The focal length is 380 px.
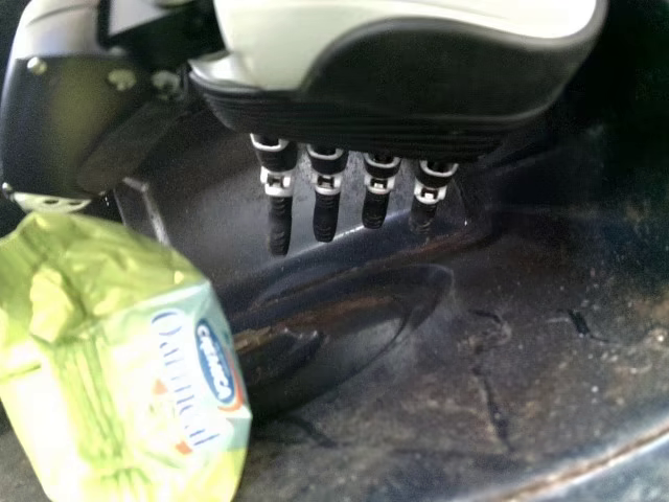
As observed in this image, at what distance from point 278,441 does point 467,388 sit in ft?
0.131

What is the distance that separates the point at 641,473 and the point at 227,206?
0.341 meters

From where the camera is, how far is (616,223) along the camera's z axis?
0.240 ft

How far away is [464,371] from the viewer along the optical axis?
0.073 m

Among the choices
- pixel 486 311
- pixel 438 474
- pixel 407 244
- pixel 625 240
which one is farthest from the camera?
pixel 407 244

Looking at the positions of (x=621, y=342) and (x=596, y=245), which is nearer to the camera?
(x=621, y=342)

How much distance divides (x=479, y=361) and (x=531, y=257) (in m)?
0.067

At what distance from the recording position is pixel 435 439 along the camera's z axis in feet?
0.175

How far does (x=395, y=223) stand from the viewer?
1.018ft

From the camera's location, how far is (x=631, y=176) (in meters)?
0.062

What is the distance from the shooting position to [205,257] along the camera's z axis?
0.350m

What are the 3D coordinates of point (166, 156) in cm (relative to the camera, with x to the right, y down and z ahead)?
(-17.2, -6.6, 33.5)

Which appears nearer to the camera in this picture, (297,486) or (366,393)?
(297,486)

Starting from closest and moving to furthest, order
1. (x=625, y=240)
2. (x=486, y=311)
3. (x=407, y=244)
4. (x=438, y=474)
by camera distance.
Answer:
(x=438, y=474) < (x=625, y=240) < (x=486, y=311) < (x=407, y=244)

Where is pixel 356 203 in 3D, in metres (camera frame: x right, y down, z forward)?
(0.007, -0.019, 0.319)

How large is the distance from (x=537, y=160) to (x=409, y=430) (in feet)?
0.294

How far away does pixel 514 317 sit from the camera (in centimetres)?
8.9

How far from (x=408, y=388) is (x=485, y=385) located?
0.018m

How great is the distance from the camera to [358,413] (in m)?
0.073

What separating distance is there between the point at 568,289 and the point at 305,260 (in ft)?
0.844

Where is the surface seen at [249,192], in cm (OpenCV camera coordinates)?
(-8.8, -2.9, 33.0)

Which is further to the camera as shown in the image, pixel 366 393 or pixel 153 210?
pixel 153 210

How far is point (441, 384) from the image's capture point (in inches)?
2.82
